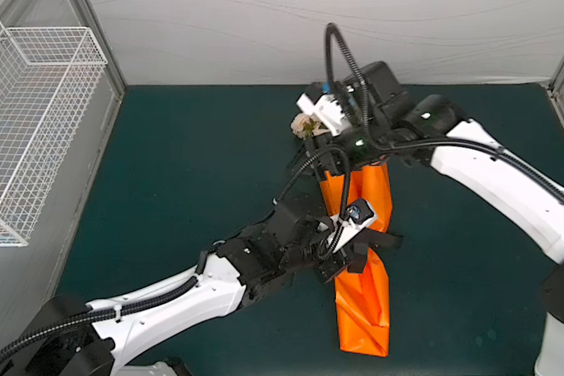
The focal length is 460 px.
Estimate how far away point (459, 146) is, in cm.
54.0
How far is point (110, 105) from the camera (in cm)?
123.0
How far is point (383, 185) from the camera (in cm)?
93.6
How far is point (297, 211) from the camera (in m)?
0.622
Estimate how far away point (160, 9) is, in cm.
107.3
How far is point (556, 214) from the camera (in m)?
0.487
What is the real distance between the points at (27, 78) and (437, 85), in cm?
93.4
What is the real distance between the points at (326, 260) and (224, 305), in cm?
20.5
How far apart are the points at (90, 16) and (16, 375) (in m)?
0.841
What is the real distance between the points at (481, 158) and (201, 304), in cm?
36.2
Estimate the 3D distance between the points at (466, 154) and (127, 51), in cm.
95.3
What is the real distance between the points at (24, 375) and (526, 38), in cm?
118.4
